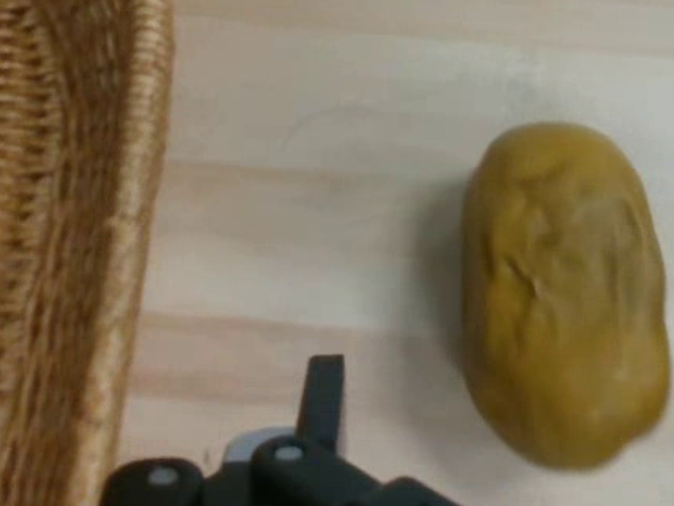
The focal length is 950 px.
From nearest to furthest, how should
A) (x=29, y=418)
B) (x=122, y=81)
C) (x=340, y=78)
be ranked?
(x=122, y=81) < (x=29, y=418) < (x=340, y=78)

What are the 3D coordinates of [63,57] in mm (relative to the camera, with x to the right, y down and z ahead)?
(-84, -61, 301)

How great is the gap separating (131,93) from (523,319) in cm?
10.9

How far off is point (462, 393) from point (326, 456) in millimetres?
161

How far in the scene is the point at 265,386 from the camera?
28.7 centimetres

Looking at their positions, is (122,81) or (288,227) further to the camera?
(288,227)

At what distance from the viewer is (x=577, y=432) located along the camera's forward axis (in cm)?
23.4

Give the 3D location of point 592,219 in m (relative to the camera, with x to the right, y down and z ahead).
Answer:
(0.065, -0.008, 0.238)

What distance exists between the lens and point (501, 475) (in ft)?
0.92

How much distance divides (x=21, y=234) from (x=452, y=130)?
0.14 metres

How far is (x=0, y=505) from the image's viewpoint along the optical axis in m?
0.27

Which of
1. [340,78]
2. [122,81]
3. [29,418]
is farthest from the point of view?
[340,78]

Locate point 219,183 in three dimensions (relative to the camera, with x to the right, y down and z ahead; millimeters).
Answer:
(-37, -22, 301)

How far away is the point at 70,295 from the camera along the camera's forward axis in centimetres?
28.2

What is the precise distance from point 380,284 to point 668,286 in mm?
89

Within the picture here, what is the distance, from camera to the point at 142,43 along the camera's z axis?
0.23m

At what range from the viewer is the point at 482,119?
0.994ft

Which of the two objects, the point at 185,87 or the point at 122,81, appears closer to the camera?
the point at 122,81

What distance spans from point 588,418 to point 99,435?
11.4 cm

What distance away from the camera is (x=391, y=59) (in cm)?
30.8

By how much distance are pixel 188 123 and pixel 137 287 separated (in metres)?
0.10

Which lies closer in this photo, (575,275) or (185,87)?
(575,275)

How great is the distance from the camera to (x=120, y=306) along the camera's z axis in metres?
0.21
